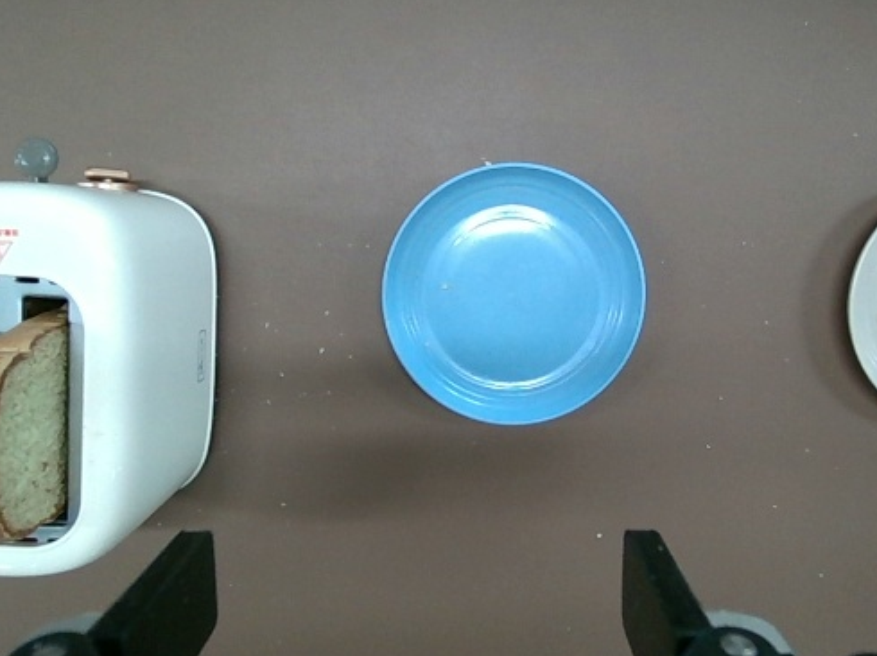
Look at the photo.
If you pull the white toaster located at [137, 294] toward the centre of the photo, on which side of it are you, left or right?
Right
Which way should the wrist camera pan, right or left, to push the white toaster located at [137, 294] out of the image soonest?
Right
